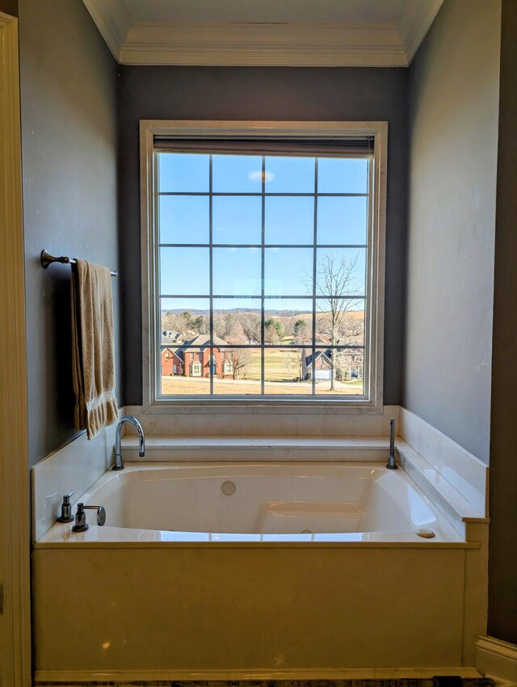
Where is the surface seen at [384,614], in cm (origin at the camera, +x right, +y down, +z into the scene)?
(45, 96, 157)

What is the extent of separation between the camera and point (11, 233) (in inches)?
56.5

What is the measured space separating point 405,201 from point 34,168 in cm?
182

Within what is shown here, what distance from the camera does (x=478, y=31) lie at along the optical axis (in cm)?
158

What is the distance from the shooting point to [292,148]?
8.02 feet

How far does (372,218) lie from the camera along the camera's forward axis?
2477mm

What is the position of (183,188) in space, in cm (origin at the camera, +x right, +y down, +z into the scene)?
(-42, -88, 252)

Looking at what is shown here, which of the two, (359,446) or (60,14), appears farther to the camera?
(359,446)

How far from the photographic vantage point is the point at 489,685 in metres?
1.53

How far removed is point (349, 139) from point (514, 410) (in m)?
1.69

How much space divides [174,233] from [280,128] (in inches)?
31.9

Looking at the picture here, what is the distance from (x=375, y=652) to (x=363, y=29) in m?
2.79

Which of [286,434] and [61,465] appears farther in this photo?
[286,434]

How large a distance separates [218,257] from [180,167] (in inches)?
21.4

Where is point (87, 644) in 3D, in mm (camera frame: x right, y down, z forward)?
(-603, 1062, 1568)

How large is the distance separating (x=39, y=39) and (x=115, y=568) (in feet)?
6.12

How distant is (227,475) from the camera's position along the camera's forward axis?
7.30 feet

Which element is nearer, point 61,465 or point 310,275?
point 61,465

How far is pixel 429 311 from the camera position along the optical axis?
2057 millimetres

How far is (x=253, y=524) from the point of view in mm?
2189

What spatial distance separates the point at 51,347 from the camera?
5.44ft
